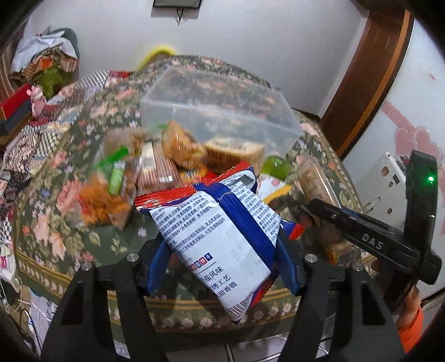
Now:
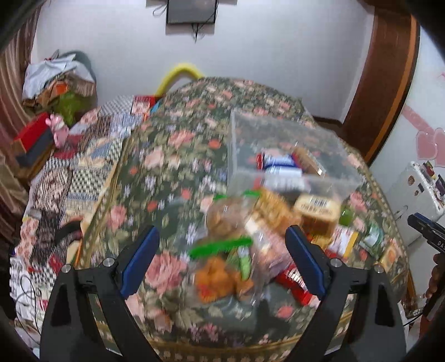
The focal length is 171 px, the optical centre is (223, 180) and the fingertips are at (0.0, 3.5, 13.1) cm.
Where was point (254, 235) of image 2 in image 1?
[144, 159]
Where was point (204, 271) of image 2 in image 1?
[86, 187]
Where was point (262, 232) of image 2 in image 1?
[155, 157]
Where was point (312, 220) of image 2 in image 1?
[221, 156]
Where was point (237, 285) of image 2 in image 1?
[111, 203]
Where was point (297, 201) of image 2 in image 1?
[210, 139]
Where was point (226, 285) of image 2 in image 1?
[102, 202]
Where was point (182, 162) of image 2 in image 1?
[118, 111]
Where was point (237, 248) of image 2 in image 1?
[116, 162]
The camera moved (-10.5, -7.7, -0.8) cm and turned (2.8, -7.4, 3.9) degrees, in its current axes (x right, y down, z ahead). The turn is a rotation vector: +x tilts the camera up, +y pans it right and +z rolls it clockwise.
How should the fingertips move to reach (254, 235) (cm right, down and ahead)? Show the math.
Match in image 1: (144, 159)
Lens distortion: too large to triangulate
Depth ~ 19.8 cm
Right of the camera ~ 3.8 cm
Down from the camera ~ 6.7 cm
From the fingertips = (right, down, depth) - fingertips = (3.8, 6.7, 19.8) - (0.0, 3.5, 13.1) = (3.8, 3.2, 6.7) cm
Would closing now pinch that exact spot? no
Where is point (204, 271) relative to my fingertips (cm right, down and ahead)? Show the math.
Match in image 1: (86, 187)
Lens distortion: too large to triangulate
Depth ~ 16.6 cm
Right of the camera ~ -2.1 cm
Down from the camera ~ 9.9 cm
From the fingertips = (right, down, depth) - fingertips = (-2.1, 9.9, 16.6) - (0.0, 3.5, 13.1) = (-2.1, 6.4, 3.5) cm
Would closing now pinch that exact spot? no
